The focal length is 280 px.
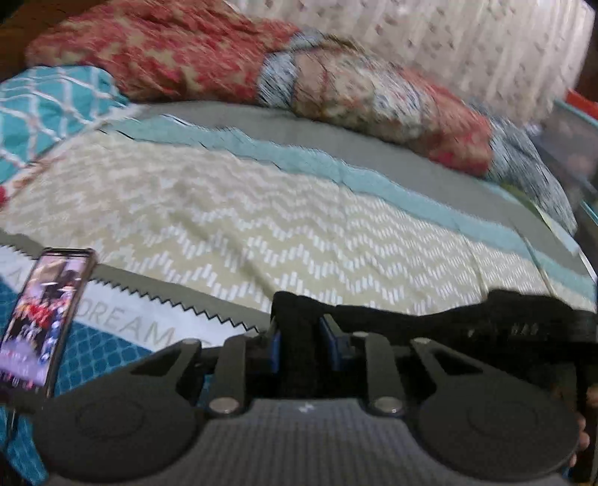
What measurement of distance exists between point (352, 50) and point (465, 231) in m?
0.72

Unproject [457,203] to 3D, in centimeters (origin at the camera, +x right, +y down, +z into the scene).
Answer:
(31.1, -10.9, 50.7)

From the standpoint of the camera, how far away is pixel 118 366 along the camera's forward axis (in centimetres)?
14.2

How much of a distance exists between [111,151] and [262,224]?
0.947 feet

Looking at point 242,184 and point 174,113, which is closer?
point 242,184

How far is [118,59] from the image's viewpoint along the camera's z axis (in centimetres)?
42.1

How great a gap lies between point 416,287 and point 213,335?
0.22 m

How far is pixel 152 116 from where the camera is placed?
0.43m

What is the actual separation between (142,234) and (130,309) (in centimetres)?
8.2

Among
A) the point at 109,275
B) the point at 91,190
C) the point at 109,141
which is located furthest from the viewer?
the point at 109,141

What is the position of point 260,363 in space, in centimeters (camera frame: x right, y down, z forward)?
(-1.6, 3.7, 9.0)

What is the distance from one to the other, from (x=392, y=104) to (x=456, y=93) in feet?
2.91

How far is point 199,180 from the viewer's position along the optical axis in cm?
31.0

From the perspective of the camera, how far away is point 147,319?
176mm

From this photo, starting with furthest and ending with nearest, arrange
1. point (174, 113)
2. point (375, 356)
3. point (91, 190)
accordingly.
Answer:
point (174, 113) → point (91, 190) → point (375, 356)

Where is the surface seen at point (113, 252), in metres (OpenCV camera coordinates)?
(-0.176, -0.004, 0.209)

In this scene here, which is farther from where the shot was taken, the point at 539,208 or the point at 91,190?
the point at 539,208

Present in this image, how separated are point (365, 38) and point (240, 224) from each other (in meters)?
1.21

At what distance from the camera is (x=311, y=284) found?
24.5 cm

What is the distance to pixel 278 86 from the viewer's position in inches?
21.00

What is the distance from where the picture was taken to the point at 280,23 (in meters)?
0.72

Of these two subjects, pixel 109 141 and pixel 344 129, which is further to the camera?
pixel 344 129

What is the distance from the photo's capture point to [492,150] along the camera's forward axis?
0.63 m
